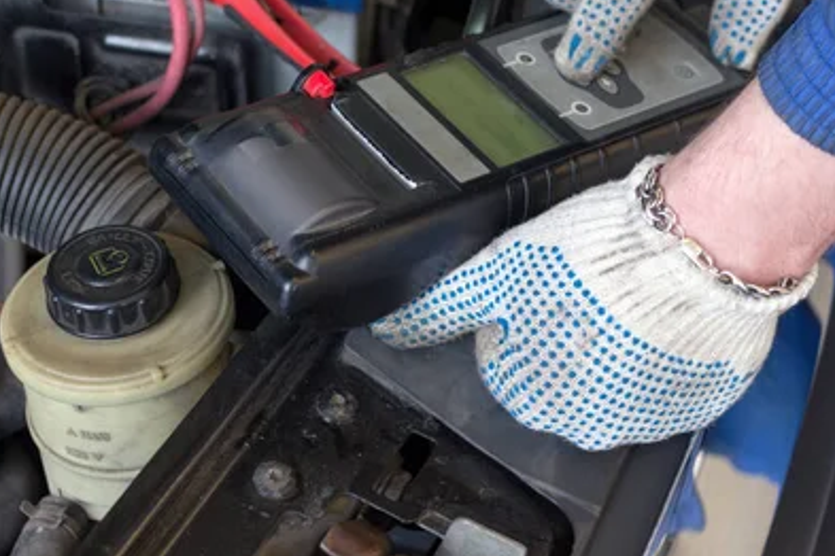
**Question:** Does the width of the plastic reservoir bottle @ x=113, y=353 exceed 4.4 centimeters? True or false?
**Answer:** True.

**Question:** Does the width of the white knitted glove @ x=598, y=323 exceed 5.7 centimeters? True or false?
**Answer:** True.

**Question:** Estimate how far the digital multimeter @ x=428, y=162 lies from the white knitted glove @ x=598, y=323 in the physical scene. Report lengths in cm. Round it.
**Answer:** 10

